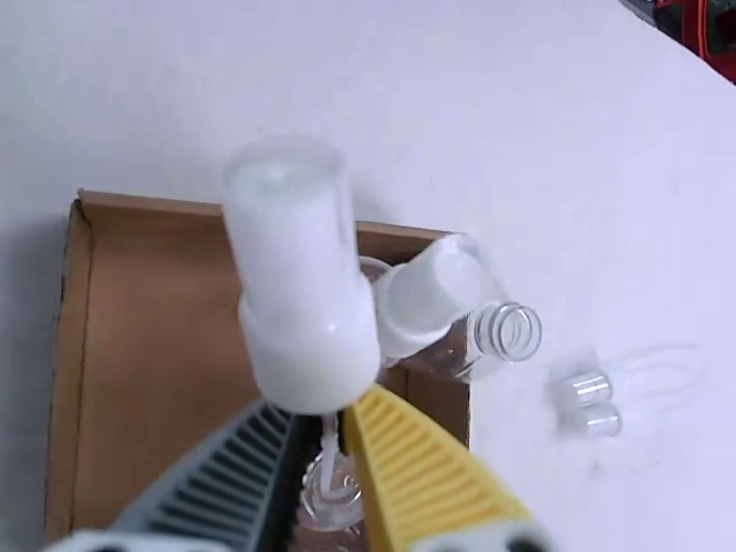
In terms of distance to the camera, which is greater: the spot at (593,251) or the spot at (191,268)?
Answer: the spot at (593,251)
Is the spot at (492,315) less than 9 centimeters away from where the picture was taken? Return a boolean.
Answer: false
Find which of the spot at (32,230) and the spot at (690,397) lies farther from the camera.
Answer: the spot at (690,397)
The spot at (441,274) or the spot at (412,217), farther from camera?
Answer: the spot at (412,217)
